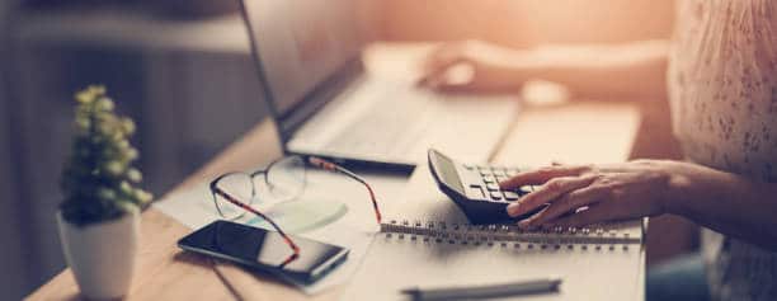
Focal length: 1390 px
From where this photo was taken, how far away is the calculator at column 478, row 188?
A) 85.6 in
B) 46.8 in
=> B) 46.8 in
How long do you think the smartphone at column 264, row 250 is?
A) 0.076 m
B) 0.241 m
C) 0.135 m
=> C) 0.135 m
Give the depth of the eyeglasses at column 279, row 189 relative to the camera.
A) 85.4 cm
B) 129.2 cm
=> B) 129.2 cm
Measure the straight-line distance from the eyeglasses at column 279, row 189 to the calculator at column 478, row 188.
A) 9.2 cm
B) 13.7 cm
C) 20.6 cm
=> C) 20.6 cm
